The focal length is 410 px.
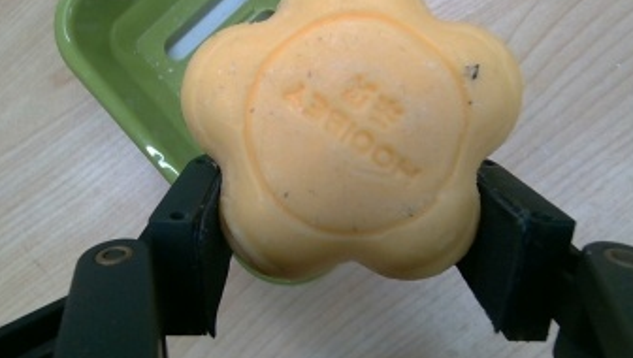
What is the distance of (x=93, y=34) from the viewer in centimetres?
13.4

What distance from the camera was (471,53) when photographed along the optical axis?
0.233ft

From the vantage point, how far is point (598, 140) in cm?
17.0

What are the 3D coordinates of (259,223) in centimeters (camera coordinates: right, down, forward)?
(-1.0, 0.8, 7.3)

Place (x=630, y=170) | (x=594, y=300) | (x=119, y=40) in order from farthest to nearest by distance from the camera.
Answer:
1. (x=630, y=170)
2. (x=119, y=40)
3. (x=594, y=300)

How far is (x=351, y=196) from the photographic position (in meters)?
0.071

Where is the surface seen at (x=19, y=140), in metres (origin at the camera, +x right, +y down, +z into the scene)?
(-0.129, -0.017, 0.170)

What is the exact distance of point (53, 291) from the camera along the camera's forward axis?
0.176 metres

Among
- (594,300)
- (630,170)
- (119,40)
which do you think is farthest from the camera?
(630,170)

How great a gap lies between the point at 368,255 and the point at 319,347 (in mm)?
119

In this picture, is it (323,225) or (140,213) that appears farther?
(140,213)

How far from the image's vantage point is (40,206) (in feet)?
0.566

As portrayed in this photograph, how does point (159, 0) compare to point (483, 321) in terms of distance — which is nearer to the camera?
point (159, 0)

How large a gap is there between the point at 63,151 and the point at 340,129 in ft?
0.499

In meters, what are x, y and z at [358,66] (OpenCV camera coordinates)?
(0.007, -0.018, 0.066)

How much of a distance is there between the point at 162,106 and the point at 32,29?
75 millimetres

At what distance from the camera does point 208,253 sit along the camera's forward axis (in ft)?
0.250

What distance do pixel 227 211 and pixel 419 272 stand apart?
0.038 metres

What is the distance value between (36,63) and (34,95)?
0.53 inches

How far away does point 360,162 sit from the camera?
70mm

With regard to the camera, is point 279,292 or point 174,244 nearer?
point 174,244

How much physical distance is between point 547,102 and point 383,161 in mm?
131

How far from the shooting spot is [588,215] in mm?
173
